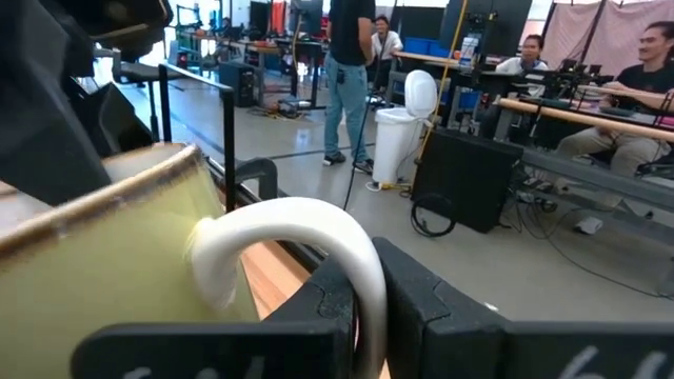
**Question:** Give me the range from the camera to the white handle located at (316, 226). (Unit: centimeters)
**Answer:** Approximately 7.5cm.

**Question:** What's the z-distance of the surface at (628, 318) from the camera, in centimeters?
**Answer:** Depth: 164.2cm.

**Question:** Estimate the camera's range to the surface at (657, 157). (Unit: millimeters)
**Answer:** About 1918mm from the camera.

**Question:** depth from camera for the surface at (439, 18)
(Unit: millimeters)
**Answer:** 3626mm from the camera.

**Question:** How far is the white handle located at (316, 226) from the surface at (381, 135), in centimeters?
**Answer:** Around 272.4cm, point to point.

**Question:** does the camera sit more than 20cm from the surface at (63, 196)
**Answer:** no

